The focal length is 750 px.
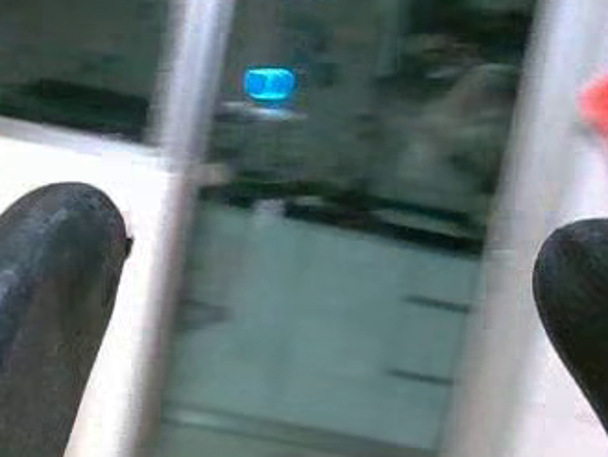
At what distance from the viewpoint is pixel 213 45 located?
3.791 feet

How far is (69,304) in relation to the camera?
82 mm

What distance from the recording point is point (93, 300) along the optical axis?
0.091 metres

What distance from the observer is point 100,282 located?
0.094m

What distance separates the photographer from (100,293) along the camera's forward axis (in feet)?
0.310
